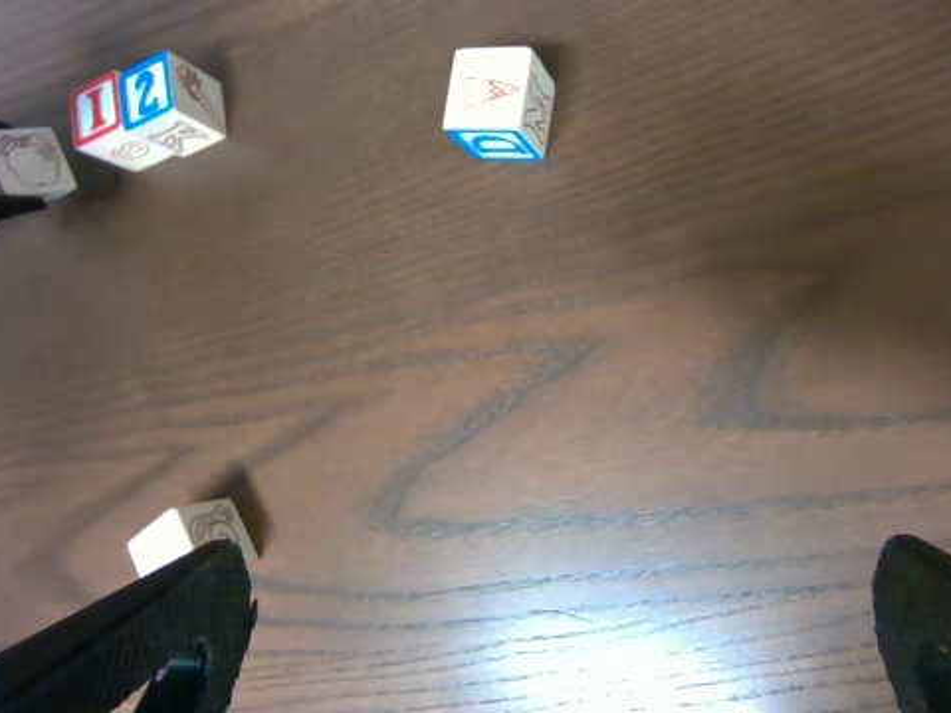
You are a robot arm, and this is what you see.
Input: fingertips to the blue-edged block @ (490, 145) under 100 millimeters? (yes/no)
Output: No.
Input: As viewed from the wrist camera, by how much is the white block @ (500, 105) above or below the gripper's line, in mm?
Output: 57 millimeters up.
Input: Estimate how much forward motion is left before the fingertips come level with the white block @ (500, 105). Measure in mm.
Output: 167 millimeters.
Input: Work out how far left or right the white block @ (500, 105) is from the claw. Measure in mm.
Output: 19 millimeters to the left.
